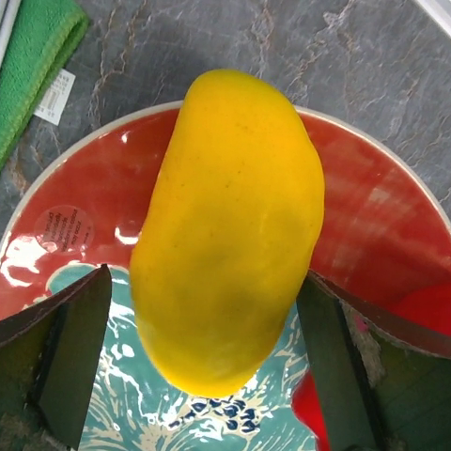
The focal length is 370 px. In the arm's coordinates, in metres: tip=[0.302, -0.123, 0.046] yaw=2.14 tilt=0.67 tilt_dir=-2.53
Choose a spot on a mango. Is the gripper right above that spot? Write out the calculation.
Mango: pixel (228, 216)
Going straight down, the gripper lands at: (203, 277)
Gap right in the image: about 0.009 m
Gap up in the image: about 0.030 m
Image right, in the arm's axes = (cos(yaw), sin(yaw)) = (cos(2.14), sin(2.14)) = (-0.539, 0.842)
Image up, in the arm's axes = (-sin(yaw), cos(yaw)) = (-0.842, -0.539)
Move = gap right * image right + gap up * image up = 0.009 * (-0.539, 0.842) + 0.030 * (-0.842, -0.539) = (-0.030, -0.009) m
New position = tip + move = (0.302, -0.123) + (-0.030, -0.009) = (0.272, -0.132) m
Distance to move = sqrt((-0.030)^2 + (-0.009)^2) = 0.031 m
Lined up (within 0.02 m)? 0.031 >= 0.02, so no
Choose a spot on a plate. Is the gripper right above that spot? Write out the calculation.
Plate: pixel (379, 216)
Going straight down, the gripper lands at: (203, 277)
Gap right in the image: about 0.076 m
Gap up in the image: about 0.023 m
Image right, in the arm's axes = (cos(yaw), sin(yaw)) = (cos(2.14), sin(2.14)) = (-0.539, 0.842)
Image up, in the arm's axes = (-sin(yaw), cos(yaw)) = (-0.842, -0.539)
Move = gap right * image right + gap up * image up = 0.076 * (-0.539, 0.842) + 0.023 * (-0.842, -0.539) = (-0.060, 0.052) m
New position = tip + move = (0.302, -0.123) + (-0.060, 0.052) = (0.242, -0.071) m
Distance to move = sqrt((-0.060)^2 + 0.052^2) = 0.079 m
Lined up (within 0.02 m)? 0.079 >= 0.02, so no
